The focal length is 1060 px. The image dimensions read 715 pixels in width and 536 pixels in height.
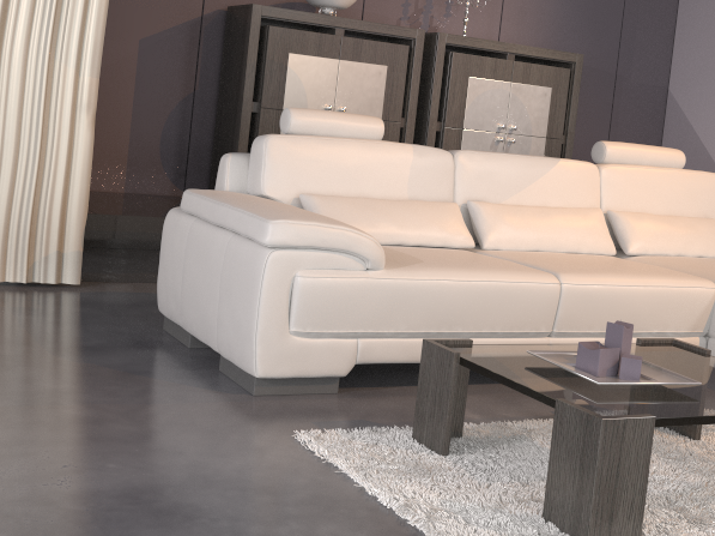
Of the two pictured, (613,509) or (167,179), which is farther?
(167,179)

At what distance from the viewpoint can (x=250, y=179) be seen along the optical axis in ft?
12.5

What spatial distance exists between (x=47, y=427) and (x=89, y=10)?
2.23 meters

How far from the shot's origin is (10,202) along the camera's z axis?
4.29 metres

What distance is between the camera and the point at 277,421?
116 inches

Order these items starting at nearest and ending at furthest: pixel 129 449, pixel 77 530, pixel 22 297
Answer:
pixel 77 530, pixel 129 449, pixel 22 297

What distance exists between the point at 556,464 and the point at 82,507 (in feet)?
3.32

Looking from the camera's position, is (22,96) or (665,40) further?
(665,40)

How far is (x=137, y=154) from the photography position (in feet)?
18.7

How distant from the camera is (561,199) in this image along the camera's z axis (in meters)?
4.37

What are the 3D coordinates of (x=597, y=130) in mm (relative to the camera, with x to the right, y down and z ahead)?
(1621, -934, 7182)

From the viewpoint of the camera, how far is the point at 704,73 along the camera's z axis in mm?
7130

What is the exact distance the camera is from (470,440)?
2937 mm

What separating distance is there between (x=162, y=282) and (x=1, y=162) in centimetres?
98

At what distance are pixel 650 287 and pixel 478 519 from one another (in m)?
1.65

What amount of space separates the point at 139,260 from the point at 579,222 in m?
1.93

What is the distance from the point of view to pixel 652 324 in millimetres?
3826

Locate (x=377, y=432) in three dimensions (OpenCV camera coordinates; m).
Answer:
(0.05, 0.44, 2.92)

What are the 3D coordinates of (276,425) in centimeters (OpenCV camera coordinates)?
(-22, 42, 292)

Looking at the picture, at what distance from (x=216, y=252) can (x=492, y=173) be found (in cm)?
133

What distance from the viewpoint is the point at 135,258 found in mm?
4752

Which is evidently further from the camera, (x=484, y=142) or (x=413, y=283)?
(x=484, y=142)

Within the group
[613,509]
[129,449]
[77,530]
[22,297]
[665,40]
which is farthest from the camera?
[665,40]
